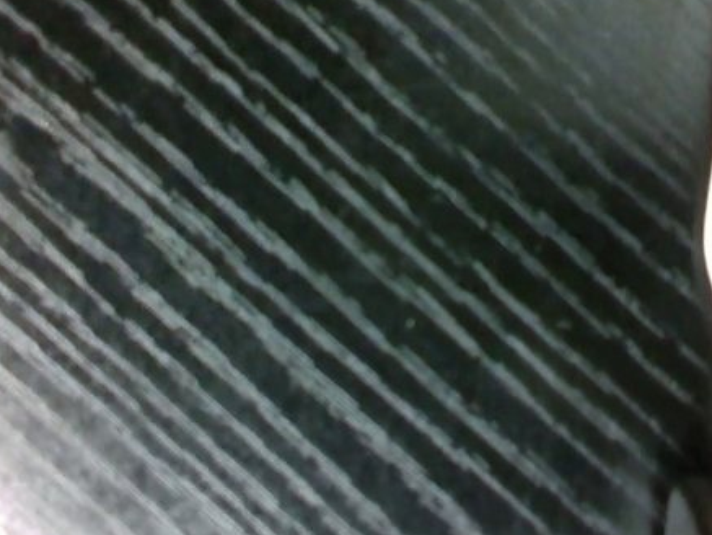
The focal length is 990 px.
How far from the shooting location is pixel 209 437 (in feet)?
0.41

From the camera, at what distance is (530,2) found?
0.383ft

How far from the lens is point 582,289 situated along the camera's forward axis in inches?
4.77

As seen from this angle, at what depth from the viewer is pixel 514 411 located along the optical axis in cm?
12.4

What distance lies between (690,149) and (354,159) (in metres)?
0.04

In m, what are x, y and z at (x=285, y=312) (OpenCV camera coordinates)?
(-0.009, 0.006, 0.124)

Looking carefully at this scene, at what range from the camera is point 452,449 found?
0.408 feet

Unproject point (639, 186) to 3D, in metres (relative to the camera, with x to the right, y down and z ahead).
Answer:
(0.034, -0.010, 0.119)

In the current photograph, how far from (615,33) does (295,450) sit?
0.06m

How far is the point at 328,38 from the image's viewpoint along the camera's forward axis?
120 millimetres

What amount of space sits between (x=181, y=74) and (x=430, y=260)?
0.123 ft

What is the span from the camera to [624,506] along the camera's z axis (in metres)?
0.12

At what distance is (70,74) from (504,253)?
0.06 meters

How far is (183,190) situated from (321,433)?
3.5cm

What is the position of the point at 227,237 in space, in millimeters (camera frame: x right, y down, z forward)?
(-16, -4, 123)

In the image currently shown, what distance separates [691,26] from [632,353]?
0.130 feet

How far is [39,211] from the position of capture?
12.4 centimetres

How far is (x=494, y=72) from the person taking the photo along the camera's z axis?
11.8 centimetres
